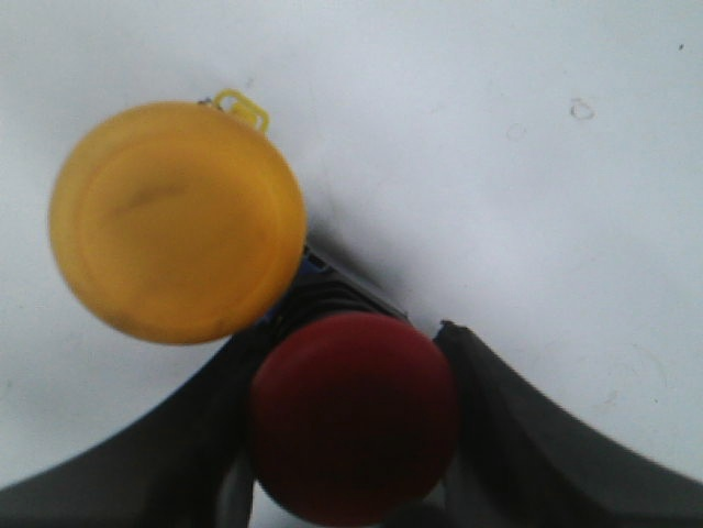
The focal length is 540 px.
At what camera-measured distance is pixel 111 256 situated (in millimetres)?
81

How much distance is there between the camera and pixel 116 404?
0.161 metres

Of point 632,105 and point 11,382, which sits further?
point 632,105

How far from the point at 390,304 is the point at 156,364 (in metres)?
0.073

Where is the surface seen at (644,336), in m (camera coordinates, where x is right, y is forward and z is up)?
(0.107, 0.200, -0.035)

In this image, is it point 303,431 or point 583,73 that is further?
point 583,73

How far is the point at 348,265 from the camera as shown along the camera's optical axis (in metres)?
0.170

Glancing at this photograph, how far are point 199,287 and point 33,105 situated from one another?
9.1 cm

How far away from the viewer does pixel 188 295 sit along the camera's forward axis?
0.277ft

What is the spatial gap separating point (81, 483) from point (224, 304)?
0.101ft

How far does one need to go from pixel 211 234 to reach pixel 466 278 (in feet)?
0.375

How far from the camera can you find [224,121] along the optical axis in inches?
3.21

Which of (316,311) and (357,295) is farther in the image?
(357,295)

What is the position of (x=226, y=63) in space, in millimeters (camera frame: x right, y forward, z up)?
(-35, 149, 49)

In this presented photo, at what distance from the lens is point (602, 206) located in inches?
7.29

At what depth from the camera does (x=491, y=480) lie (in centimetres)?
8.7

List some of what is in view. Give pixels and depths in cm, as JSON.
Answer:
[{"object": "red button", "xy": [354, 416], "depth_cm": 9.4}, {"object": "yellow button", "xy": [177, 220], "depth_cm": 8.1}]

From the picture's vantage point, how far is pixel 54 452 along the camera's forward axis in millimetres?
160
